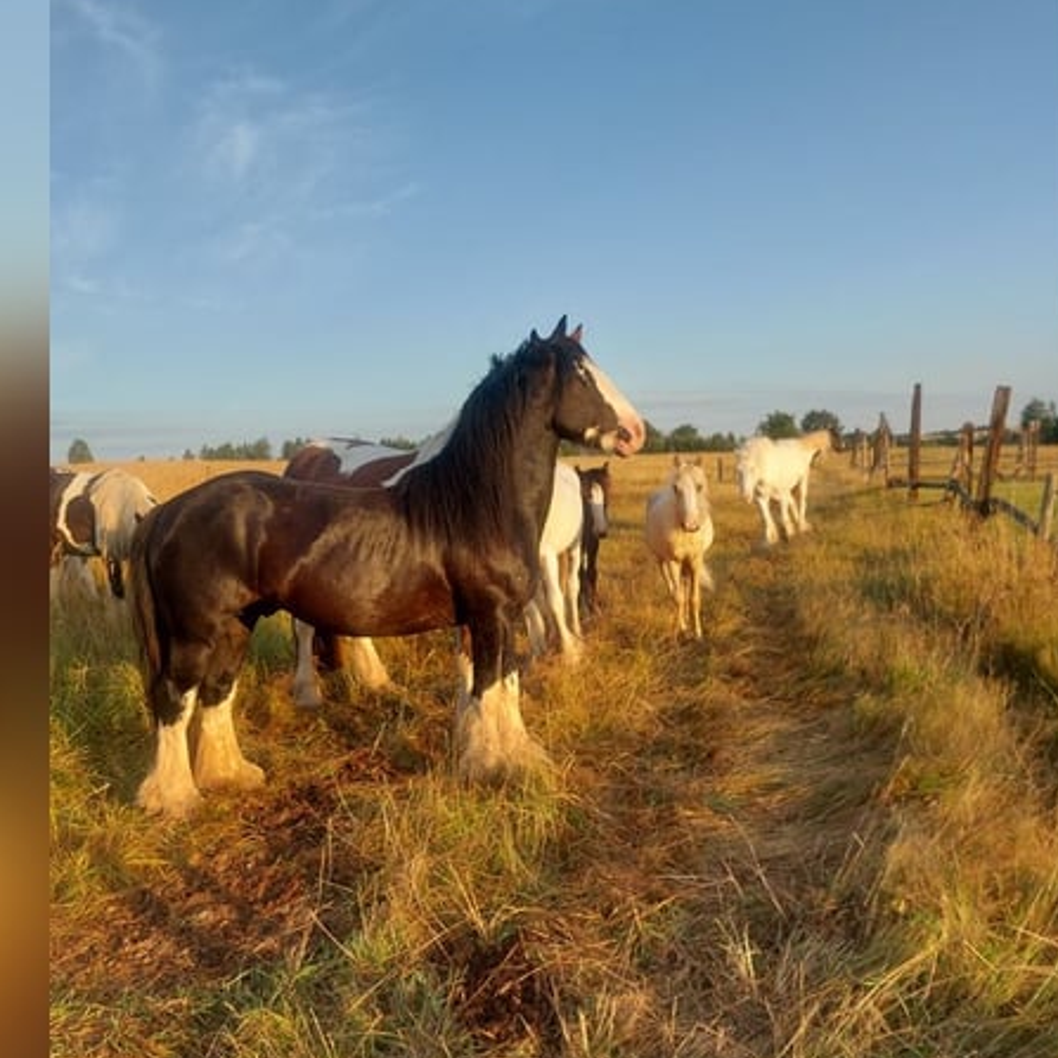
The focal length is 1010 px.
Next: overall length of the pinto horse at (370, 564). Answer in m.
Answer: 2.69 meters.
